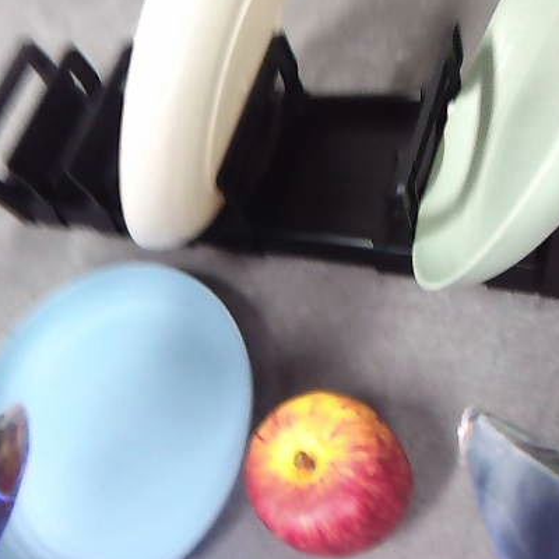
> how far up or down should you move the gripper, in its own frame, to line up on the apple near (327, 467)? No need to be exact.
Down: 90 mm.
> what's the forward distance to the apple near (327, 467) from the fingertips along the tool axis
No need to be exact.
Approximately 110 mm.
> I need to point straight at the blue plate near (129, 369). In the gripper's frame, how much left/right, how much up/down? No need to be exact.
Left: 78 mm, down: 115 mm.
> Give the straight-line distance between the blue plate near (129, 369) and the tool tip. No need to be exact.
Approximately 286 mm.
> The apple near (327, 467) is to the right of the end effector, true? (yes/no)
Yes.
